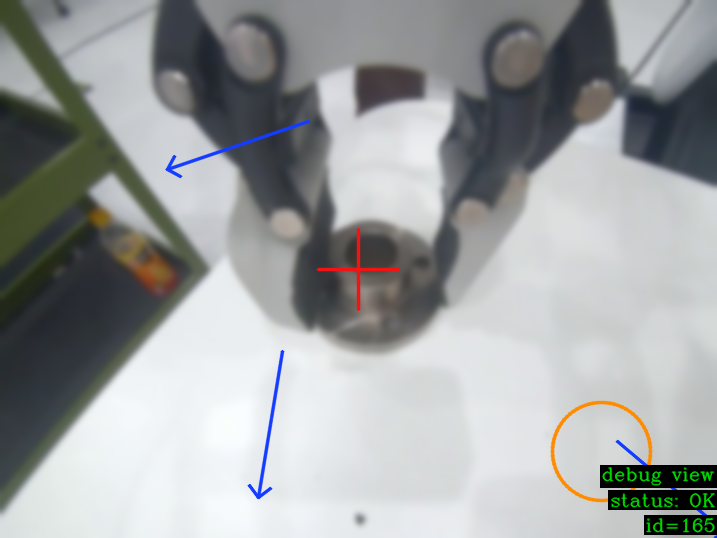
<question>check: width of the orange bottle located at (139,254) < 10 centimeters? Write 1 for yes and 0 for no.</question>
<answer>1</answer>
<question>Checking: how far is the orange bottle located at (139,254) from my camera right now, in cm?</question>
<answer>65</answer>
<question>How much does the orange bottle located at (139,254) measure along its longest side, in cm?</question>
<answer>21</answer>
